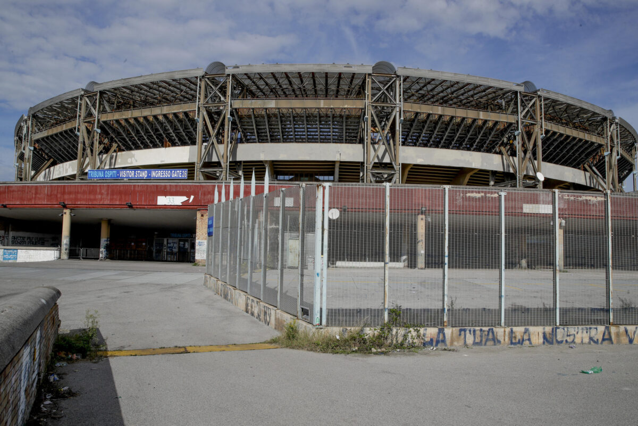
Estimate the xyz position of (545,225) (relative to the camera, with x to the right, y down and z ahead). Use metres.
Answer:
(4.05, 0.22, 7.34)

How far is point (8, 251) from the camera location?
28875 mm

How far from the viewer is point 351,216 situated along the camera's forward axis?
6.74m

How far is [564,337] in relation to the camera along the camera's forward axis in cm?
705

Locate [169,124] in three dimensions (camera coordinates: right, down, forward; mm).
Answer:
(-13720, -8066, 37625)

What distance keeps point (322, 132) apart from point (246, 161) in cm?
751

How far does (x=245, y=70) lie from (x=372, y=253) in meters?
28.7

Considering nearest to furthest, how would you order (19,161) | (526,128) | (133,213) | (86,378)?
(86,378) → (133,213) → (526,128) → (19,161)

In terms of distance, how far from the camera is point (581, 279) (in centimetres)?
730

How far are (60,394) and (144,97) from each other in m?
38.8

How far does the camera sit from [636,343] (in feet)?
23.8

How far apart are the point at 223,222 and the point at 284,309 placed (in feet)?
20.5

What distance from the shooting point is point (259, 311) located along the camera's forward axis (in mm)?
8844

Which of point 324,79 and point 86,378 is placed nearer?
point 86,378

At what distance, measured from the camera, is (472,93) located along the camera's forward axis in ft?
115

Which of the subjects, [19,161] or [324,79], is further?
[19,161]

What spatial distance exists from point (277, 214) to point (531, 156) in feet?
112

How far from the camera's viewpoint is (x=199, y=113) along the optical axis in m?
33.8

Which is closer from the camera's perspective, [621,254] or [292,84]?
[621,254]

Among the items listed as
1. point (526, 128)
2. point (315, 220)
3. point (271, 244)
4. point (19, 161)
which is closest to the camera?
point (315, 220)

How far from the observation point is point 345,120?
35500 millimetres

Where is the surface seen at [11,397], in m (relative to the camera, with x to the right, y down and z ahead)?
(-2.22, 1.33, 2.97)

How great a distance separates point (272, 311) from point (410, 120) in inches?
1209
